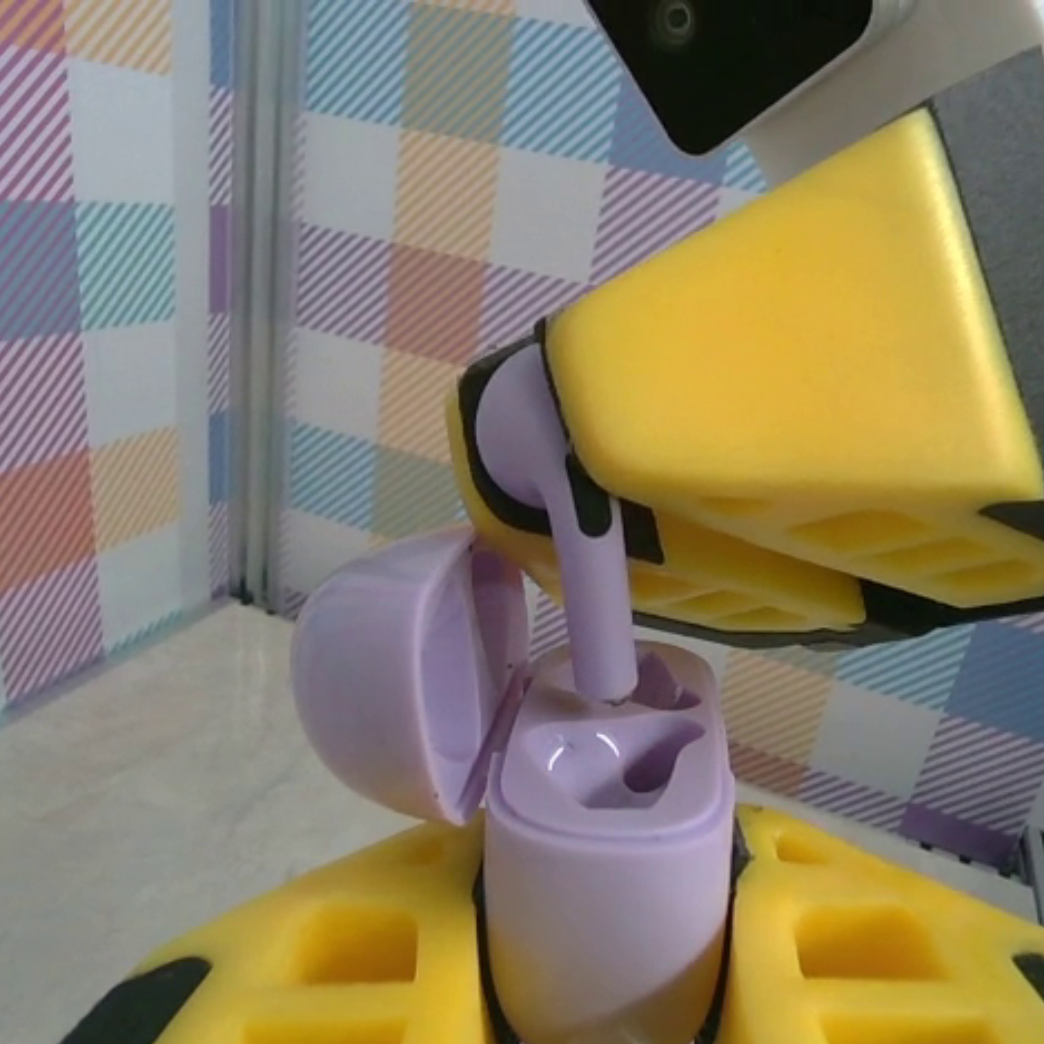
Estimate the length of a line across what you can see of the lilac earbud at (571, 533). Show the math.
True size ~ 3.2 cm
Edge pixels: (501, 367), (636, 687)
Size in the image = sqrt((636 - 501)**2 + (687 - 367)**2) = 347 px
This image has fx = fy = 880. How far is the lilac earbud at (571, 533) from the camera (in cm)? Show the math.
Depth = focal length * true size / size in the image = 880 * 3.2 / 347 = 8.1 cm
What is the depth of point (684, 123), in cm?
14.7
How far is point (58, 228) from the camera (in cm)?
58.5
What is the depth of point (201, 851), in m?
0.53
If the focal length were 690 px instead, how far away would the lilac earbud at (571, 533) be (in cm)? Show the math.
Depth = focal length * true size / size in the image = 690 * 3.2 / 347 = 6.4 cm
